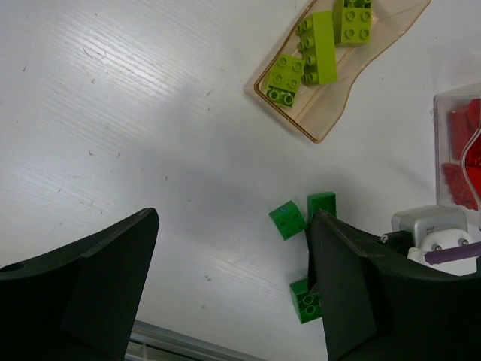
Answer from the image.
The Euclidean distance from the square green lego located at x=306, y=302 to the long green lego located at x=282, y=82 measures two hundred sixty-two millimetres.
A ruler laid along the long green lego located at x=282, y=82 would read about forty-six millimetres.
To fit around the long green lego located at x=282, y=82, the fingers should spread thirty-two millimetres.
Of the long green lego located at x=282, y=82 and the square green lego located at x=306, y=302, the one in front from the camera's view is the long green lego.
